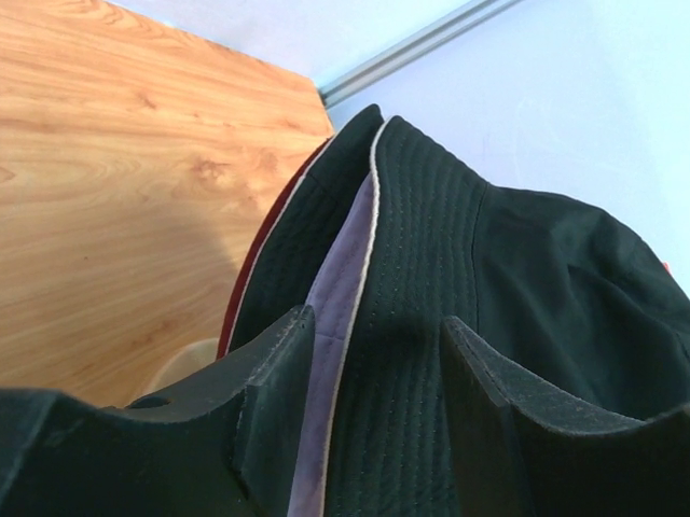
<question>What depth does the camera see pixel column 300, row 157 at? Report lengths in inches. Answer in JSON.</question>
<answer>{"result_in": 24}</answer>
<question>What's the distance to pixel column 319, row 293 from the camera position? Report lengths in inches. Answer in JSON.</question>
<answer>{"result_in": 6}</answer>
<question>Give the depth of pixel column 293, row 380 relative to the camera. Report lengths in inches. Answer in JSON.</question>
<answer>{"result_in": 4}</answer>
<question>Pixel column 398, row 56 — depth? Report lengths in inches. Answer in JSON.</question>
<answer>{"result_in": 30}</answer>
